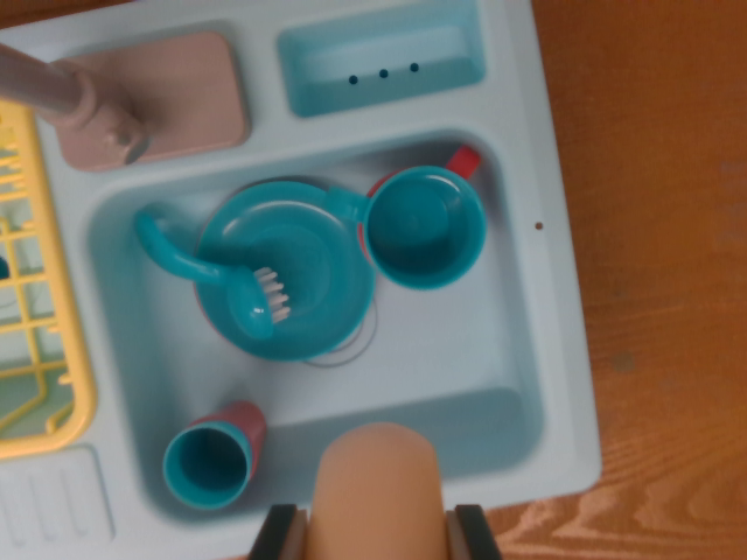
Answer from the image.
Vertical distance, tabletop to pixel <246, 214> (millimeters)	44
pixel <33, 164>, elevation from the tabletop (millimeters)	102
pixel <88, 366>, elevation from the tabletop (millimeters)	100
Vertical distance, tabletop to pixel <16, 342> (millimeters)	39
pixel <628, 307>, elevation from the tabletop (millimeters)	0
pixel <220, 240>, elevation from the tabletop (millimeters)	46
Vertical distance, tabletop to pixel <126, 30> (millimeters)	95
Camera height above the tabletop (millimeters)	432
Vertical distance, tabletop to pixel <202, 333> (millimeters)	40
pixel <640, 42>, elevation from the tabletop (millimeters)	0
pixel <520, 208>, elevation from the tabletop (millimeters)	98
